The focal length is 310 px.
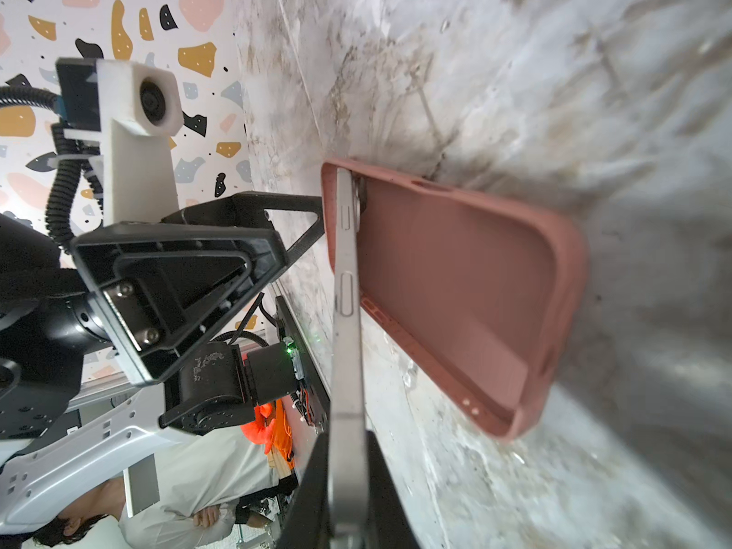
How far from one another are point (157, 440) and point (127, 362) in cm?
24.9

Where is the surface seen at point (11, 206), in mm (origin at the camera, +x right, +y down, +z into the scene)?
(-521, -94, 417)

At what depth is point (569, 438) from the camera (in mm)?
94

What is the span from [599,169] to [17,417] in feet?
1.087

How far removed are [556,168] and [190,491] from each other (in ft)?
4.227

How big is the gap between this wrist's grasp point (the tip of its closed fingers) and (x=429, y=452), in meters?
0.090

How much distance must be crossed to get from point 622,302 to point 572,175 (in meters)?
0.030

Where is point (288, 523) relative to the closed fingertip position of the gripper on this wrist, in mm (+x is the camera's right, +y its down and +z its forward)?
(-8, -3, -33)

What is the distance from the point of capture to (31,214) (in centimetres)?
43.3

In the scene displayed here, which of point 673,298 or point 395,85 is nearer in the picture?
point 673,298

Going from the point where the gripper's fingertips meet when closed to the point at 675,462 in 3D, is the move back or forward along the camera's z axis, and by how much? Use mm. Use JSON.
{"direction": "back", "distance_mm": 21}

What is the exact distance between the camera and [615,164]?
71mm

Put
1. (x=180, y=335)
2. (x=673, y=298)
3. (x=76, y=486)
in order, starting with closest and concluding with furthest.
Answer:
1. (x=673, y=298)
2. (x=180, y=335)
3. (x=76, y=486)

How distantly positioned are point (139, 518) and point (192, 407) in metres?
1.072

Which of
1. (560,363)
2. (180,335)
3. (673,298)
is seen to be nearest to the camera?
(673,298)

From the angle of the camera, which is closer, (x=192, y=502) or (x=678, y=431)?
(x=678, y=431)

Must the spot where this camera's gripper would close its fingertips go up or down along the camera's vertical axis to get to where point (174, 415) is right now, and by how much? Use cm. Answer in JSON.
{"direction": "down", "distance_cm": 8.2}

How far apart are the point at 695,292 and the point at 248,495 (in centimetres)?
137.5

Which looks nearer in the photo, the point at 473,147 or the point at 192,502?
the point at 473,147

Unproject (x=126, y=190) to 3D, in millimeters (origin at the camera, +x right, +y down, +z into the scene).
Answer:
(-129, -42, 156)

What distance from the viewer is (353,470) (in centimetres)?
6.3

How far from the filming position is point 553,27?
7.6 cm

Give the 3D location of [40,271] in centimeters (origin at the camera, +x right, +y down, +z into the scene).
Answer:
(-18.2, -0.1, 16.0)

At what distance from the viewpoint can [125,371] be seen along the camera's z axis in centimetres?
13.0

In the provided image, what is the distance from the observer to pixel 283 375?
0.366 meters

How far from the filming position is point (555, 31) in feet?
0.248

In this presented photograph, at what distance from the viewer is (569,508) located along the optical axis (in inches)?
3.89
